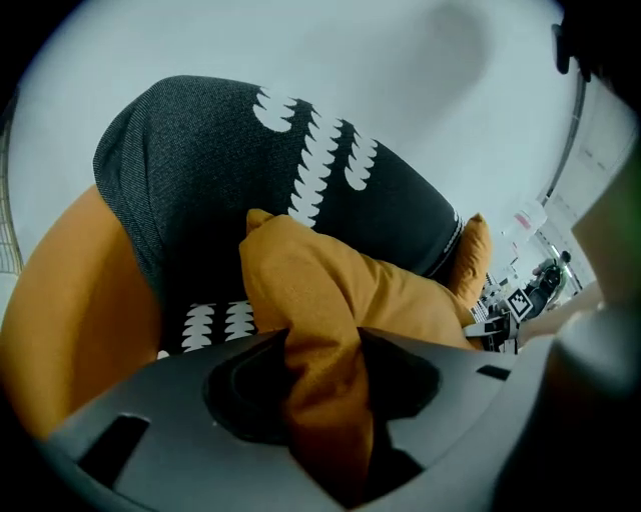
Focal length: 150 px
* **which nearer the dark backrest seen at column 200, row 150 or the spot at pixel column 437, row 227:** the dark backrest seen at column 200, row 150
* **lens-to-spot at pixel column 394, row 221 distance:** 266 mm
* **the spot at pixel column 311, row 140 camera distance:** 155 mm
* **lens-to-spot at pixel column 299, row 140 distance:** 150 mm
* **nearest pick (the spot at pixel column 291, row 170, the spot at pixel column 379, row 235):** the spot at pixel column 291, row 170
